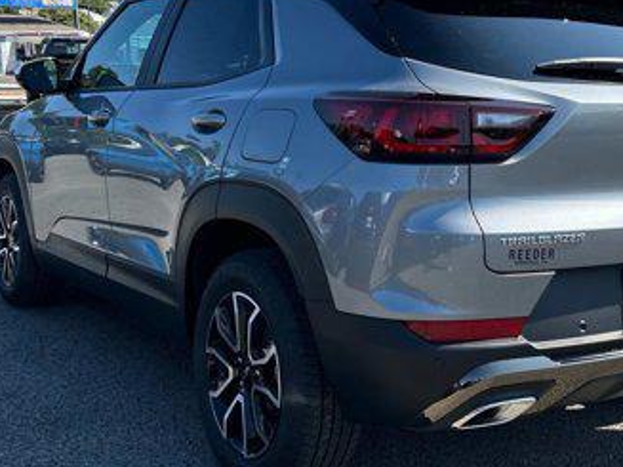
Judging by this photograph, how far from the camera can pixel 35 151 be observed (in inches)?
207

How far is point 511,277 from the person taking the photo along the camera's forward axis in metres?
2.64

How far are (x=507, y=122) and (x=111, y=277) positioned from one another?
2.30 m

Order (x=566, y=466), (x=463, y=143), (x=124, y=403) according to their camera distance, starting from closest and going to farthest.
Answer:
1. (x=463, y=143)
2. (x=566, y=466)
3. (x=124, y=403)

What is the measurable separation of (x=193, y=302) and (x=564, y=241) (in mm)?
1604

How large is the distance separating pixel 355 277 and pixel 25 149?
3.23 meters

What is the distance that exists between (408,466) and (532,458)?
0.47 m

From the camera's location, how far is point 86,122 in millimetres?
4560

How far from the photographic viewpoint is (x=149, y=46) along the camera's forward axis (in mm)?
4188

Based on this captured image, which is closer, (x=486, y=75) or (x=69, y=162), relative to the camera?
(x=486, y=75)

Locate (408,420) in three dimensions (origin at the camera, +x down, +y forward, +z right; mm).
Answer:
(540, 2744, 284)

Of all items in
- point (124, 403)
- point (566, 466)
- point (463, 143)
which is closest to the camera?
point (463, 143)

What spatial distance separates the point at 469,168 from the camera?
2.64 metres

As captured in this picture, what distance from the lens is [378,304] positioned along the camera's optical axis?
269 centimetres

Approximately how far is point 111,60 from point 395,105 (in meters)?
2.31

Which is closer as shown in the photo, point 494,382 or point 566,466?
point 494,382

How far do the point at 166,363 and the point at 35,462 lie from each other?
3.82 ft

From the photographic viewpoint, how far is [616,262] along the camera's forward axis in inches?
110

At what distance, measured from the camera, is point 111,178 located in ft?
14.0

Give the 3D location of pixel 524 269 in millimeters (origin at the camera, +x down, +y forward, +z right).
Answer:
(105, 2655, 613)

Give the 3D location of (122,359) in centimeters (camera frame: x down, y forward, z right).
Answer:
(62, 485, -93)

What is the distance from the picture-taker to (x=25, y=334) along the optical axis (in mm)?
5324

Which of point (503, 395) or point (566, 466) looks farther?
point (566, 466)
